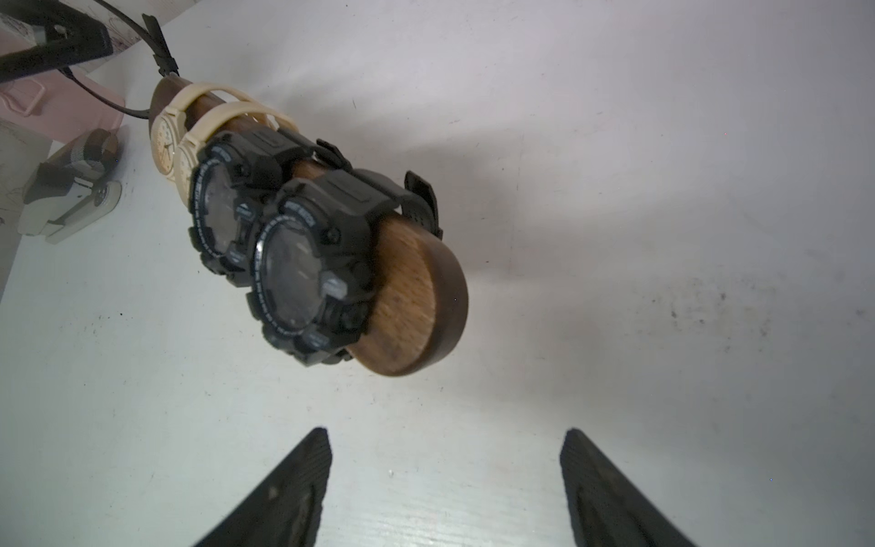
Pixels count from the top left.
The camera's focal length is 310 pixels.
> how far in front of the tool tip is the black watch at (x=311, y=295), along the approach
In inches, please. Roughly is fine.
About 1 in
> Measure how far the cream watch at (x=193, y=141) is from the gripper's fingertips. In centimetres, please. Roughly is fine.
About 18 cm
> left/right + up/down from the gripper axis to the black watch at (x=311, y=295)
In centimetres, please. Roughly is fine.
4 cm left, then 4 cm up
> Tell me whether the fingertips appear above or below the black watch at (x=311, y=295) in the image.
Below
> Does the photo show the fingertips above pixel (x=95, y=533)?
Yes
